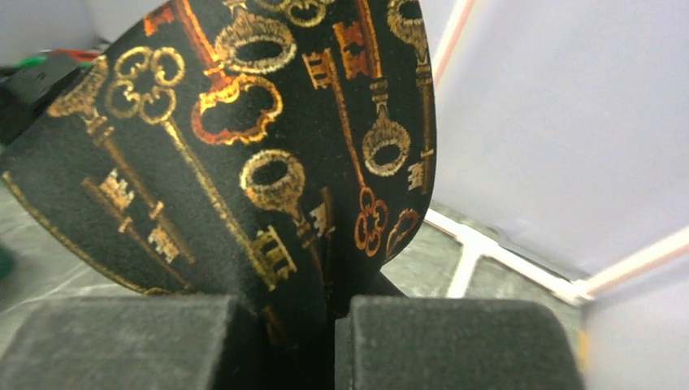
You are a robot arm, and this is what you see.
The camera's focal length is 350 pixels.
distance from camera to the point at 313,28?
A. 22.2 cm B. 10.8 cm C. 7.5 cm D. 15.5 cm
C
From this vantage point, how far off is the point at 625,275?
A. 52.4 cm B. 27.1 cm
A
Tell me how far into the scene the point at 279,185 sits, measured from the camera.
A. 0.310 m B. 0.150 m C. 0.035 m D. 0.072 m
D
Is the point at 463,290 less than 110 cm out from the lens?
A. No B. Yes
B
